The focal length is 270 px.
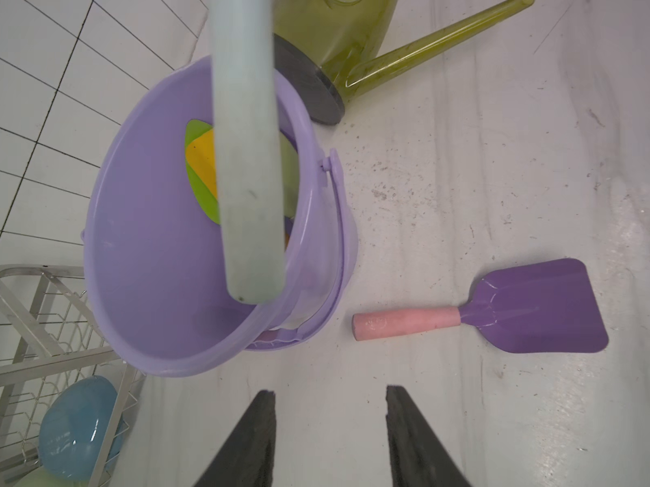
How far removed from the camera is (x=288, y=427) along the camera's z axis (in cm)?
30.5

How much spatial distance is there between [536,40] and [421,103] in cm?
11.7

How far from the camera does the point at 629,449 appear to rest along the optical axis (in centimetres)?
21.1

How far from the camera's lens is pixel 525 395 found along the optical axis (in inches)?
9.37

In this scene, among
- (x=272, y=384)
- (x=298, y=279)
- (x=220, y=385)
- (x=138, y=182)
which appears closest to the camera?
(x=298, y=279)

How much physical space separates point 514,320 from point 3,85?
63.3 cm

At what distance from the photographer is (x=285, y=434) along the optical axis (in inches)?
12.01

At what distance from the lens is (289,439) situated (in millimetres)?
302

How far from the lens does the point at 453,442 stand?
0.25m

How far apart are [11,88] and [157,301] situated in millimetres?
374

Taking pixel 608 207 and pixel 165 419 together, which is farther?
pixel 165 419

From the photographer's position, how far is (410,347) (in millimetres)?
275

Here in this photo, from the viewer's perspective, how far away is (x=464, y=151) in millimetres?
286

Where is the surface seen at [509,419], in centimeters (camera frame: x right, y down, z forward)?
(16.0, 14.3, 23.9)

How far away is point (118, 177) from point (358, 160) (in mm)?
236

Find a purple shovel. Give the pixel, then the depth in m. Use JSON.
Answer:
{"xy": [542, 307], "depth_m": 0.234}

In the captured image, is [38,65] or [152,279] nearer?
[152,279]

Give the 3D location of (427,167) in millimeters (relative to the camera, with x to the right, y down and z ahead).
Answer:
(111, -77, 297)
